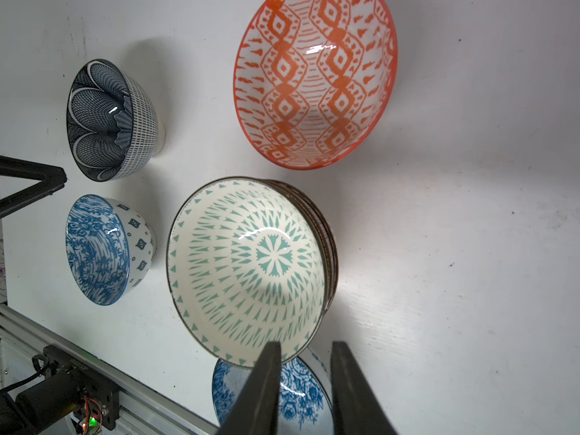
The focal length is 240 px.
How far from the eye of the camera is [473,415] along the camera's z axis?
0.187 metres

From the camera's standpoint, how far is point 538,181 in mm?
158

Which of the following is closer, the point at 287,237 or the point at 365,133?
the point at 365,133

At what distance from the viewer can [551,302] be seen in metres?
0.161

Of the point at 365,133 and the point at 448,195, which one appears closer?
the point at 365,133

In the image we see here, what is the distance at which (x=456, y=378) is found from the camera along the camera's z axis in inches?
7.46

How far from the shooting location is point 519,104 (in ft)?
0.519

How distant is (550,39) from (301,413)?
33.4 cm

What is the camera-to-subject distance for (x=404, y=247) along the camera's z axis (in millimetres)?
196

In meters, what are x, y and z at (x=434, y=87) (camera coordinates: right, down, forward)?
(0.109, -0.091, 0.178)

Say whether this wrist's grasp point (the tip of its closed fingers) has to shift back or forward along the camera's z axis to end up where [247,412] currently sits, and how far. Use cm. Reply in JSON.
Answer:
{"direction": "back", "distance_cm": 3.2}

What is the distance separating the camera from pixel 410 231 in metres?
0.193

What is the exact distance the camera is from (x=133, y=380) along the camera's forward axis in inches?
14.53

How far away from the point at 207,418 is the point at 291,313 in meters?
0.234

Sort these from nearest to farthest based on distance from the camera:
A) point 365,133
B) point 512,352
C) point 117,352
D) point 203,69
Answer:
point 365,133 → point 512,352 → point 203,69 → point 117,352

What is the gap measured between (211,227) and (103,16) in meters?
0.332

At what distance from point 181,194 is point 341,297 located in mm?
209

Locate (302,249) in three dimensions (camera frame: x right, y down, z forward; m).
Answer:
(0.010, 0.023, 0.190)

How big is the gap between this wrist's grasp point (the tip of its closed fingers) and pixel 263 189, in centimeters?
8.9

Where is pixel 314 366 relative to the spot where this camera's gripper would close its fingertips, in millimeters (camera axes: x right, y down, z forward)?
(15, 57, 93)

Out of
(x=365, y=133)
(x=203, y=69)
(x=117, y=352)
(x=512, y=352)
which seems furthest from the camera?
(x=117, y=352)

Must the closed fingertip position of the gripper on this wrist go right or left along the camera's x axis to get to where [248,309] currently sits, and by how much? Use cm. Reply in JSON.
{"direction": "left", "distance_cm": 3.7}

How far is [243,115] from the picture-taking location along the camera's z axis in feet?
0.612

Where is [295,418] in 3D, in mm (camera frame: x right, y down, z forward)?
(6, 180, 235)

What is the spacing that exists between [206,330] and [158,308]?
192 millimetres

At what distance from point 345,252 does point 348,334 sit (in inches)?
2.81

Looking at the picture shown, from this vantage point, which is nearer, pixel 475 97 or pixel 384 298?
pixel 475 97
